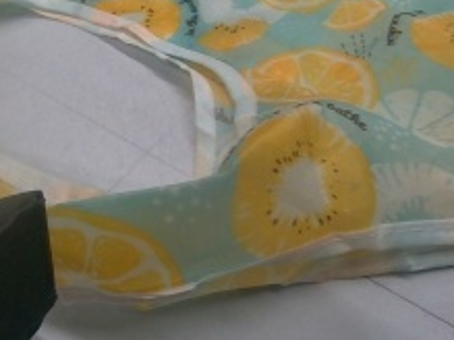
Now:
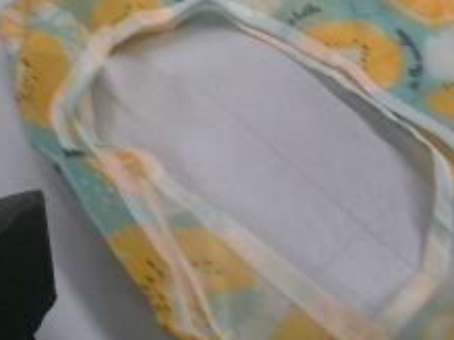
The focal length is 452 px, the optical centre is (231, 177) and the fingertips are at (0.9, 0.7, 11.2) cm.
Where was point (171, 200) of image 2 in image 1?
out of view
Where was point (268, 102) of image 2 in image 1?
[63, 69]
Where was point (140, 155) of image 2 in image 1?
out of view
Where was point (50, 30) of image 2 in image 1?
out of view
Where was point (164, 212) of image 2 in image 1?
out of view
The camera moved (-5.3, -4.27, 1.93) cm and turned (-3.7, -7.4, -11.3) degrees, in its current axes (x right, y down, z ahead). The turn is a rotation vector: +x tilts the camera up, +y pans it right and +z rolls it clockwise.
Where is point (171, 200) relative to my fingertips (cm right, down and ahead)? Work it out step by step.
In image 1: out of view, so can't triangulate
Depth ≈ 14.7 cm
Right of the camera = (x − centre x) × depth ÷ focal length = (171 − 231) × 14.7 ÷ 452 = -2.0 cm
Down from the camera = (y − centre y) × depth ÷ focal length = (200 − 177) × 14.7 ÷ 452 = 0.7 cm
Offset = (right, down, depth) − fingertips = (-2.0, 0.7, 14.7) − (0.9, 0.7, 11.2) = (-2.9, 0.0, 3.5) cm
Between the fingers? no
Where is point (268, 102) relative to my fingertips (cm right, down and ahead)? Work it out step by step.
In image 1: (63, 69)
Lens distortion: small
With the camera's turn undone = (63, 69) rotated by (3.7, 7.4, 11.3) degrees = (150, 17)
Shift in x = 150 − 268 = -118 px
Pixels from centre = 150 − 231 = -81 px
Depth = (focal length × move right − pixels from centre × move ahead) ÷ shift = (452 × (-5.3) − (-81) × 1.93) ÷ (-118) = (-2395.6 − (-156.33)) ÷ (-118) = -2239.27 ÷ (-118) = 19.0 cm
Right of the camera = (x − centre x) × depth ÷ focal length = (268 − 231) × 19.0 ÷ 452 = 1.6 cm
Down from the camera = (y − centre y) × depth ÷ focal length = (102 − 177) × 19.0 ÷ 452 = -3.2 cm
Offset = (right, down, depth) − fingertips = (1.6, -3.2, 19.0) − (0.9, 0.7, 11.2) = (0.7, -3.9, 7.8) cm
Between the fingers? no
